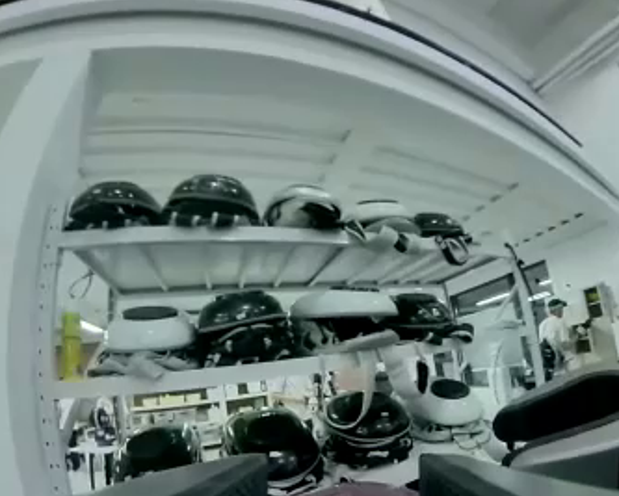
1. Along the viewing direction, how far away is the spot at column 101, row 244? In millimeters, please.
~747 mm.
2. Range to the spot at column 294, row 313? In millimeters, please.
~1020 mm.
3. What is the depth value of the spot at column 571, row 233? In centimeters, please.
~322.7 cm.
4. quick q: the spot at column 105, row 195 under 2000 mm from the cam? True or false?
True.
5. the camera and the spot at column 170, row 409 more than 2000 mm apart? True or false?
True.
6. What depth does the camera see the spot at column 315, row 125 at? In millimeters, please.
~1847 mm.
